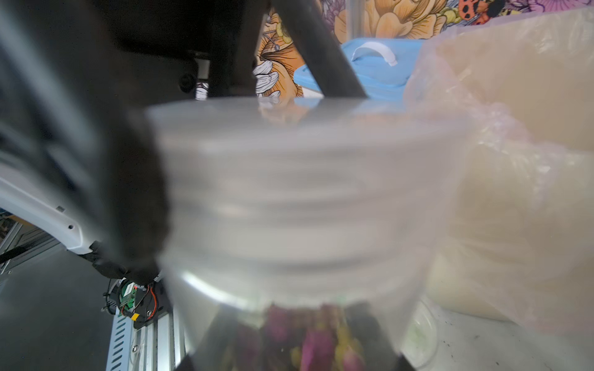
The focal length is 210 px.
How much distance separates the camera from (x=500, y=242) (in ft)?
0.411

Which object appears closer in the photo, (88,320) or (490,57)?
(490,57)

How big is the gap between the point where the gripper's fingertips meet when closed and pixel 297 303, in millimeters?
51

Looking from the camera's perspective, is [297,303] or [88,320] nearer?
[297,303]

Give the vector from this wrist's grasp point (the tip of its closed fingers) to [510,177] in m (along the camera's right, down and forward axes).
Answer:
(0.116, -0.059, 0.015)

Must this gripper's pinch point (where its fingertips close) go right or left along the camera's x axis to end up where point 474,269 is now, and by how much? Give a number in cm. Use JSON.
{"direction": "right", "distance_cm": 13.7}

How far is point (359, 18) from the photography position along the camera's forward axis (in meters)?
0.624

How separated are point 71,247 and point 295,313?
350 mm

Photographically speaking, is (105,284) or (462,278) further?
(105,284)

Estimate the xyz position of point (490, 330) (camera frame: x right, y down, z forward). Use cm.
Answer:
(25.5, 16.3, 26.5)

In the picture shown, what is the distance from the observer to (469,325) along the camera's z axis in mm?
273

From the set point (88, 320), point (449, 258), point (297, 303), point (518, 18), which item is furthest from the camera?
point (88, 320)

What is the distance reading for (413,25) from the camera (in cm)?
51.1

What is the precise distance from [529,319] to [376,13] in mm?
703

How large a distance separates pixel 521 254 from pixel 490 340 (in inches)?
8.77

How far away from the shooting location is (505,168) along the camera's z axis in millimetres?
111

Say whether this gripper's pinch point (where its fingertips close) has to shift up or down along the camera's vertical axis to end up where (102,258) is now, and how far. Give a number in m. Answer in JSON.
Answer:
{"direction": "down", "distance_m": 0.043}

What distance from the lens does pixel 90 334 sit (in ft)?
1.285

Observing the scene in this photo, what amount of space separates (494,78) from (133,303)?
64.1cm

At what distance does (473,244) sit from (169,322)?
17.91 inches

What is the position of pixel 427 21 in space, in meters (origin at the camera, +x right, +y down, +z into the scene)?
(0.316, -0.374, 0.483)

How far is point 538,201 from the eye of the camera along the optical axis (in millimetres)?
107

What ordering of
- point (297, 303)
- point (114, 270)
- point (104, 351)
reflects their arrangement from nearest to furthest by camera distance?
point (297, 303), point (114, 270), point (104, 351)

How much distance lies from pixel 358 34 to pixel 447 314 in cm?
71.8

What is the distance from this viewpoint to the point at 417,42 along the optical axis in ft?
1.457

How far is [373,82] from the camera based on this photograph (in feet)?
1.248

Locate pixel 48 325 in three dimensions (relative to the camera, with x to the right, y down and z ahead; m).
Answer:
(-0.504, 0.252, 0.428)
